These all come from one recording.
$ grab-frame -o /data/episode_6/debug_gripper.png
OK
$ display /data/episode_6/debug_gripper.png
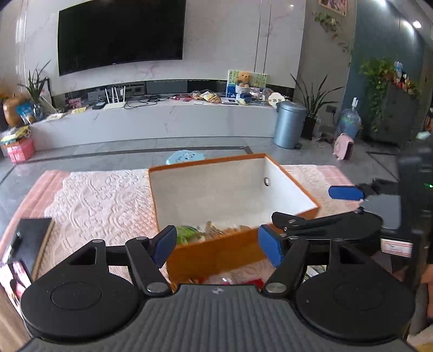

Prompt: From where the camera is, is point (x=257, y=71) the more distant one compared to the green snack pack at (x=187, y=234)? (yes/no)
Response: Yes

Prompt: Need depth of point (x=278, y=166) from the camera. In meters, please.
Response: 0.46m

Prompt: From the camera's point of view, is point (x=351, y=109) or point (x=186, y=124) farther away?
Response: Point (x=351, y=109)

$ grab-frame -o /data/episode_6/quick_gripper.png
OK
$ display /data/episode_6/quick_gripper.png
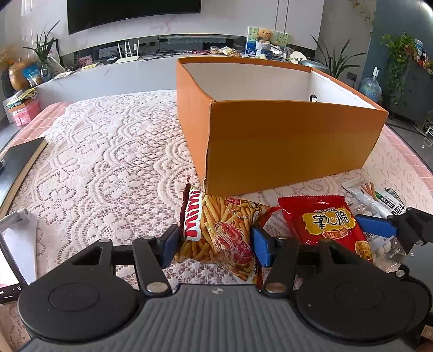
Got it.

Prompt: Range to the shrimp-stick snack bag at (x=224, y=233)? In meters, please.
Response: 0.13m

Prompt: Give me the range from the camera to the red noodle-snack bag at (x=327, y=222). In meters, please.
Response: 0.18m

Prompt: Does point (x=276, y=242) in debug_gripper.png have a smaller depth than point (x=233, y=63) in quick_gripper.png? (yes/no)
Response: Yes

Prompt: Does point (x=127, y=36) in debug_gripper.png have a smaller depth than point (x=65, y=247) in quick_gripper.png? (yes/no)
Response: No

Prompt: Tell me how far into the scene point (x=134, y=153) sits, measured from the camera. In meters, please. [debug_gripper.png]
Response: 1.50m

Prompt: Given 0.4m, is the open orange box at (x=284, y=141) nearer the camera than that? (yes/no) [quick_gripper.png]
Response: Yes

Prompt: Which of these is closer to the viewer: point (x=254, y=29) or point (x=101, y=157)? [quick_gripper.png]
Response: Point (x=101, y=157)

